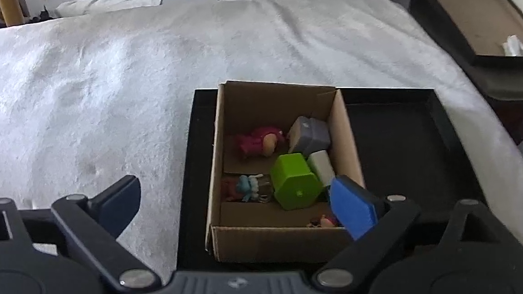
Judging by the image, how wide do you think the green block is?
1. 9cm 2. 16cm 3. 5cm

3

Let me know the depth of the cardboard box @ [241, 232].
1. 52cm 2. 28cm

2

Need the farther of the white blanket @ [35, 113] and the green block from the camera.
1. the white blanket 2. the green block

1

